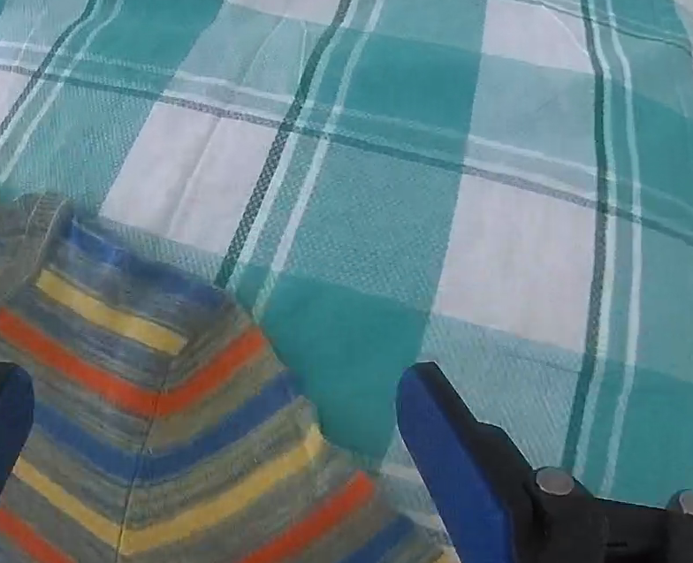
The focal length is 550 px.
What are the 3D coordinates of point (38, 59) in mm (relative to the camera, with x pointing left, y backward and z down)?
(201, -298, -148)

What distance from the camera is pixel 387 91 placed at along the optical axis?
0.294 meters

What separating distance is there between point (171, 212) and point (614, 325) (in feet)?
0.741

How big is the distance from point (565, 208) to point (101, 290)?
23.3cm

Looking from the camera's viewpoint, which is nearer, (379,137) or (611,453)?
(611,453)

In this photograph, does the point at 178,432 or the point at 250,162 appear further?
the point at 250,162

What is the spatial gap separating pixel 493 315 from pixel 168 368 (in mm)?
145

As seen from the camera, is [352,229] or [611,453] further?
[352,229]

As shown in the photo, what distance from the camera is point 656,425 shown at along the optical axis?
22.0 cm

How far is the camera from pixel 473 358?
23.3cm

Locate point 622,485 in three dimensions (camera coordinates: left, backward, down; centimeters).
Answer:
(-12.8, -21.0, 9.1)

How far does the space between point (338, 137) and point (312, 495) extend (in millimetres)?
177

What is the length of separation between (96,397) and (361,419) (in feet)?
0.373

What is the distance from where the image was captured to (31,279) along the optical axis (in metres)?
0.237

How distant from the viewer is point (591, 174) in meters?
0.273

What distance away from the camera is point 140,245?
0.821 ft

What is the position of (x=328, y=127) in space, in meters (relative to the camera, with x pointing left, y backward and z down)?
(0.008, -0.284, -0.082)

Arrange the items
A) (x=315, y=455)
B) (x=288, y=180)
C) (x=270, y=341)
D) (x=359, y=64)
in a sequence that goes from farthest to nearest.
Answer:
(x=359, y=64) > (x=288, y=180) > (x=270, y=341) > (x=315, y=455)

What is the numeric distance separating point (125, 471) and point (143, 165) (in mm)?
158

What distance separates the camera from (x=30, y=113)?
281mm

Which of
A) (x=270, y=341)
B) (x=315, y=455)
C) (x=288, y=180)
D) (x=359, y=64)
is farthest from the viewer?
(x=359, y=64)

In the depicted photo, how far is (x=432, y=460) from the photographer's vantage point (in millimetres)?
101

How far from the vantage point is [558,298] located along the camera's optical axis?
9.62 inches
